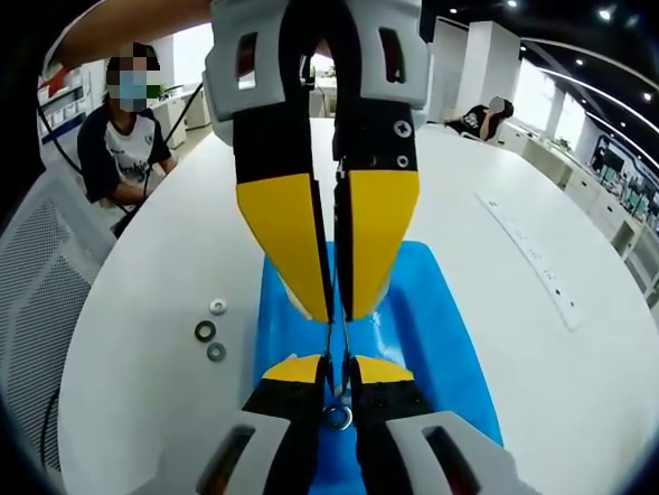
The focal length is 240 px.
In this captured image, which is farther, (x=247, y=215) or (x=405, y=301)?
(x=405, y=301)

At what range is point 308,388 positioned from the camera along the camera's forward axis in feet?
0.245

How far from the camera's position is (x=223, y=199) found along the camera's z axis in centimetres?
30.1

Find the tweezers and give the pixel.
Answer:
(329,337)

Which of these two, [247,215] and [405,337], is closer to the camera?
[247,215]

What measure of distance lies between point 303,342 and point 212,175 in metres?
0.329

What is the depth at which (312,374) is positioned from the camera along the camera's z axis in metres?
0.083

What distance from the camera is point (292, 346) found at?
161mm

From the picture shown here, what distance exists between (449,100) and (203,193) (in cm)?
474.4

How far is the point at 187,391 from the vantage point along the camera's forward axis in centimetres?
12.5

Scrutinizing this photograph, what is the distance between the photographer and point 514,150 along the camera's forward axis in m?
2.146

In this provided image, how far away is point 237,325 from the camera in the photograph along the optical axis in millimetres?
172

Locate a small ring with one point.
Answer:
[337, 417]

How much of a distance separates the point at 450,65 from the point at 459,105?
0.833m

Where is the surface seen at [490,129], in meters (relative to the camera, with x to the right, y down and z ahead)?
(1.419, -1.067, 1.554)

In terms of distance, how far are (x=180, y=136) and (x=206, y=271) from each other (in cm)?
369.0

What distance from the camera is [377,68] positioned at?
58mm

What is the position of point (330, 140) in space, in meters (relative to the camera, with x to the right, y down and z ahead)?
(0.000, -0.241, 0.496)

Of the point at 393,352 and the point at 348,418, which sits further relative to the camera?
the point at 393,352
